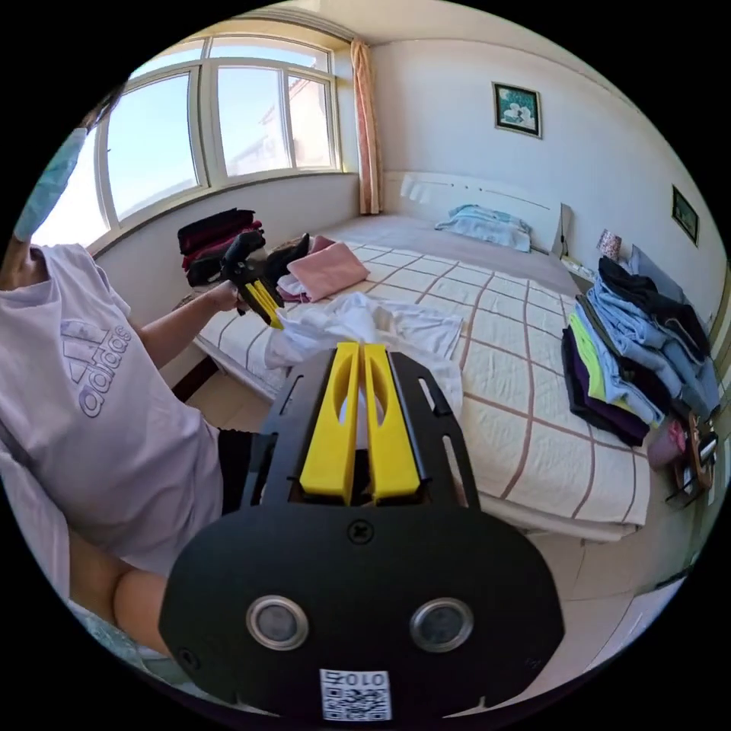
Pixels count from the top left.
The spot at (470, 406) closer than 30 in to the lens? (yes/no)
yes
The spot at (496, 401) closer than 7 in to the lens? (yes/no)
no
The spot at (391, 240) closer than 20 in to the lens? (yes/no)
no
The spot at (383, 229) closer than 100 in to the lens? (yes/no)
yes
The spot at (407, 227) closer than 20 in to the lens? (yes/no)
no
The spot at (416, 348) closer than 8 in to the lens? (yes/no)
no
